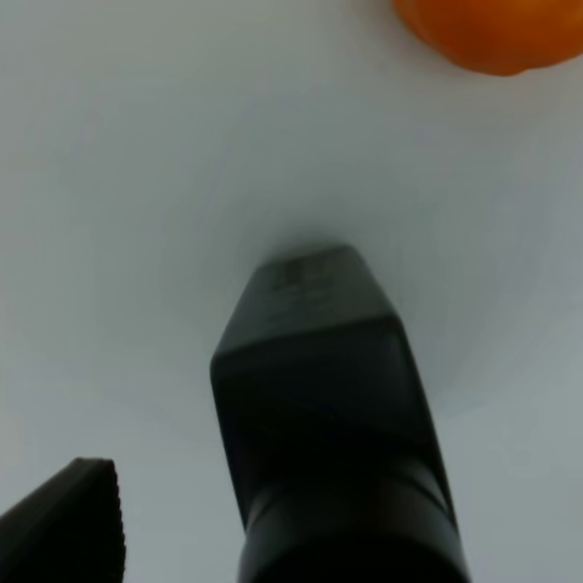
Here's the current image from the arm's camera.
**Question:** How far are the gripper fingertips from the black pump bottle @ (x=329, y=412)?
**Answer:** 1.5 cm

